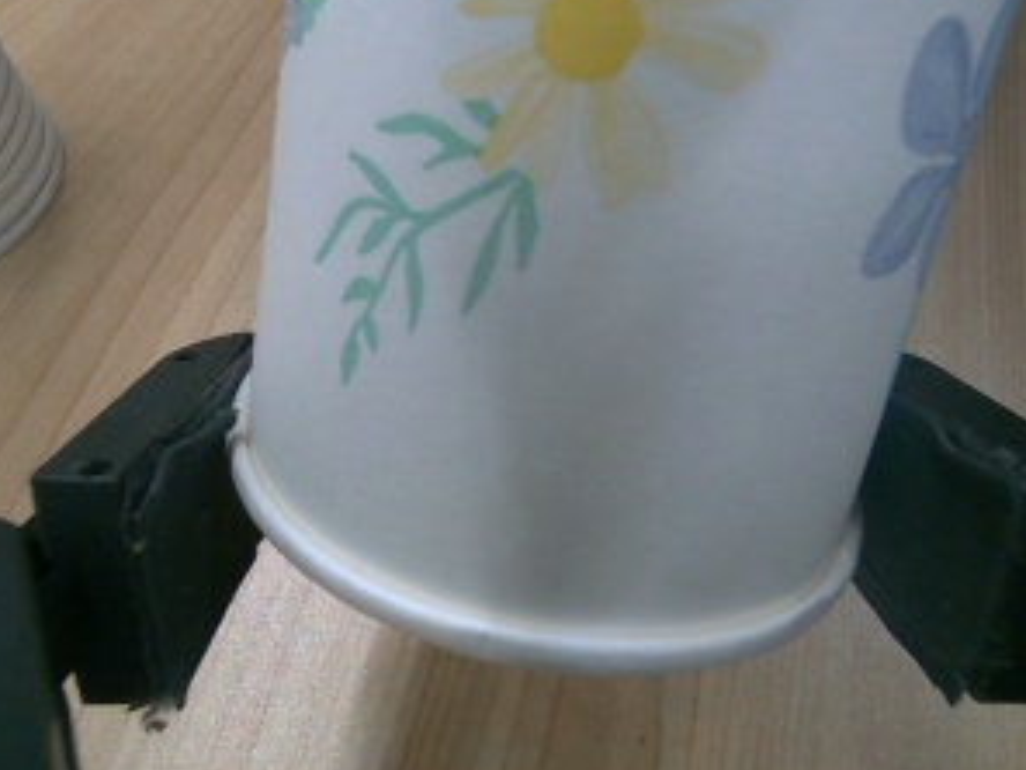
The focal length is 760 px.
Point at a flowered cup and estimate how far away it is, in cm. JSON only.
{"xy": [590, 324], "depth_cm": 5.7}
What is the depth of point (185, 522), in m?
0.077
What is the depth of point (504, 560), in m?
0.064
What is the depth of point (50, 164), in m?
0.186
